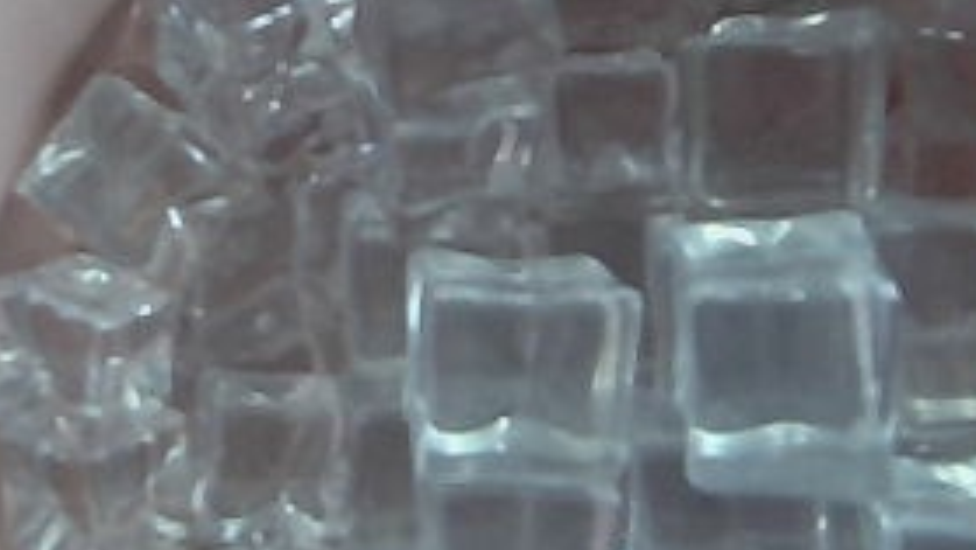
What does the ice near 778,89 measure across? Approximately 0.023 meters
